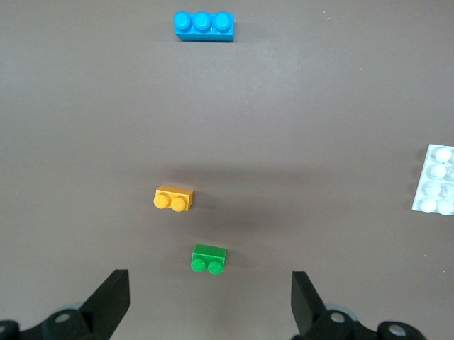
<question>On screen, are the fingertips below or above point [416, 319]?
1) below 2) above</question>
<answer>2) above</answer>
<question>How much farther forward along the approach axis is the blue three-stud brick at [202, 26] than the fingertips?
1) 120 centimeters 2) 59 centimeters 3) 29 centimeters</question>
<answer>3) 29 centimeters</answer>
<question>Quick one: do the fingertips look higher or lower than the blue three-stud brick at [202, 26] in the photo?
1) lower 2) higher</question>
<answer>1) lower</answer>
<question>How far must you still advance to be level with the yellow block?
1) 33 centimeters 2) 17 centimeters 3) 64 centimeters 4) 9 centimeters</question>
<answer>1) 33 centimeters</answer>
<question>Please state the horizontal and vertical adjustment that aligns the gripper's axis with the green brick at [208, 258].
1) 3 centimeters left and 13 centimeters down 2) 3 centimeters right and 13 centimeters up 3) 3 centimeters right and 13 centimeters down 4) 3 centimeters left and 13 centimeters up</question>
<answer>1) 3 centimeters left and 13 centimeters down</answer>
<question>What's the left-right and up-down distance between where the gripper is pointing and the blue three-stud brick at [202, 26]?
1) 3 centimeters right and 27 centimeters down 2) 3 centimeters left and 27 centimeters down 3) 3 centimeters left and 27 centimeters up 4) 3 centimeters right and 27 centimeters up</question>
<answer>3) 3 centimeters left and 27 centimeters up</answer>
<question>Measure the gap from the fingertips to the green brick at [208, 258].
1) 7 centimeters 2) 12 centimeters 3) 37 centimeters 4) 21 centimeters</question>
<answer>3) 37 centimeters</answer>
